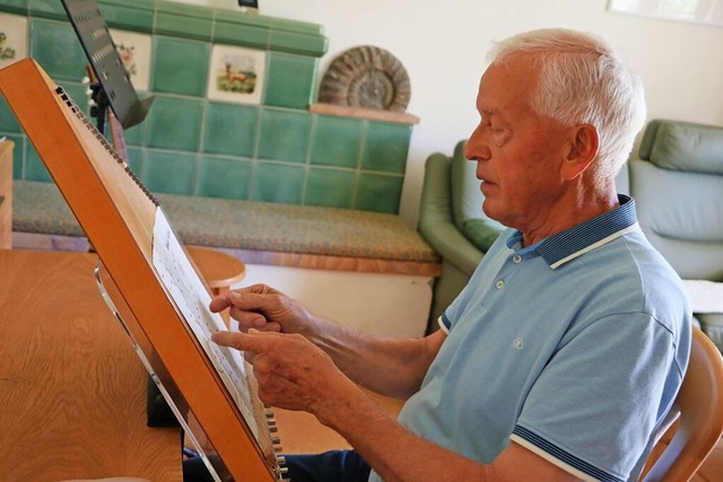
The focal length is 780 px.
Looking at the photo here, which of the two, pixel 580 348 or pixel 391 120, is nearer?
pixel 580 348

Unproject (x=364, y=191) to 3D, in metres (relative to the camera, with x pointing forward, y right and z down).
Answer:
(3.50, 0.01, -0.22)

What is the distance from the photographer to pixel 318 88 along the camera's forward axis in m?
3.44

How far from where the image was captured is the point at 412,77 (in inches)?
139

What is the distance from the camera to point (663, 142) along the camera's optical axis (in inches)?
143

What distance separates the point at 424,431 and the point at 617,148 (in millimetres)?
516

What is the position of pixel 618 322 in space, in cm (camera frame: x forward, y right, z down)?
(97, 32, 10)

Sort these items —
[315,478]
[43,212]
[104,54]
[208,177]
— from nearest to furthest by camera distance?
[315,478]
[104,54]
[43,212]
[208,177]

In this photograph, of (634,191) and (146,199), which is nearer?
(146,199)

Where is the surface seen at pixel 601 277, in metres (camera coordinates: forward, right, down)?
(1.04, 0.32, 0.05)

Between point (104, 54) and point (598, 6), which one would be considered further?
point (598, 6)

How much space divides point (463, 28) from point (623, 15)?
0.79 m

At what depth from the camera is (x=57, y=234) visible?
8.96 ft

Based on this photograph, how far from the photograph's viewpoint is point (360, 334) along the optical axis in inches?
55.1

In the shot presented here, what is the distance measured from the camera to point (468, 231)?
3.12 m

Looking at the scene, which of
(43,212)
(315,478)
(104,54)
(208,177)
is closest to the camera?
(315,478)

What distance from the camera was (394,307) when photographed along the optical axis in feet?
10.5

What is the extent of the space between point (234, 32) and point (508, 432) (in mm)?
2465

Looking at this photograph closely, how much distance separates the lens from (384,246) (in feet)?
10.1

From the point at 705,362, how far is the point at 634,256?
16 cm

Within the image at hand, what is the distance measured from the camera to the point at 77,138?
0.68 meters

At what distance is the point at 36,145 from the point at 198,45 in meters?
2.64

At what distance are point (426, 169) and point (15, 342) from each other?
243 centimetres
